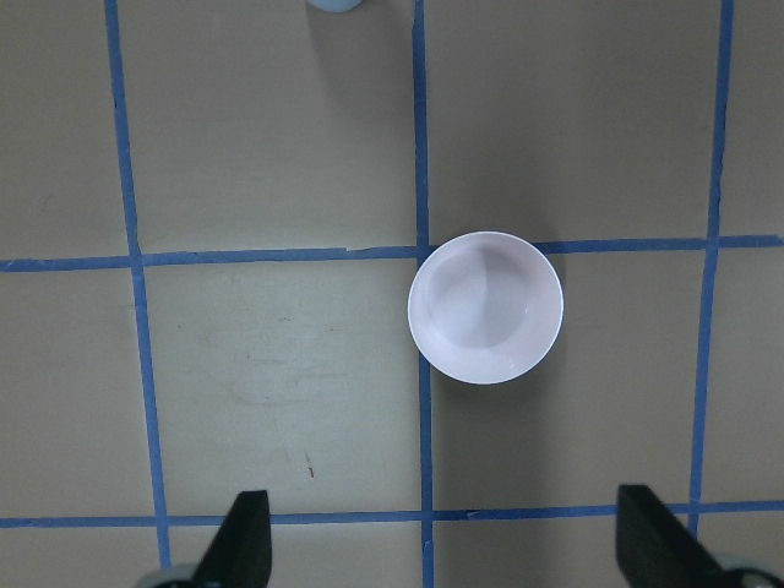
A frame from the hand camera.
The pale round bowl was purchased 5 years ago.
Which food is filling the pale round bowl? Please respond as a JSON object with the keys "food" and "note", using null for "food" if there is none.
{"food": null, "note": "The bowl does not contain any food; it is empty."}
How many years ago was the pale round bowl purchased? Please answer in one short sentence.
The bowl was purchased 5 years ago.
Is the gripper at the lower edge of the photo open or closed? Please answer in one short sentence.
The gripper is open.
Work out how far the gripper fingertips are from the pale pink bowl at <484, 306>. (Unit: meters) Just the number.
0.327
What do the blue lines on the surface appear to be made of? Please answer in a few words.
Adhesive tape
